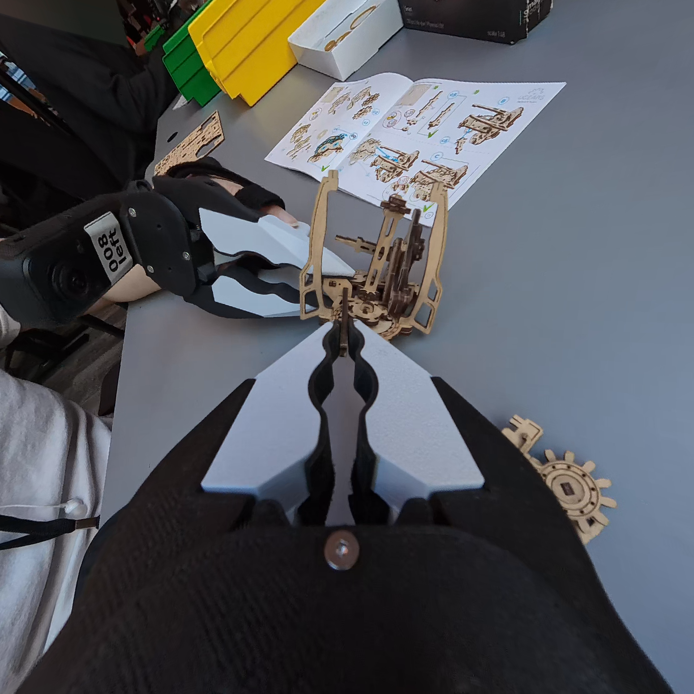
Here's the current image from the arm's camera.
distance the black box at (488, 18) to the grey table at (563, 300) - 28.7cm
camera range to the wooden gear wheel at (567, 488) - 11.5cm
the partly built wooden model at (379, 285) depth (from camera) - 16.9cm
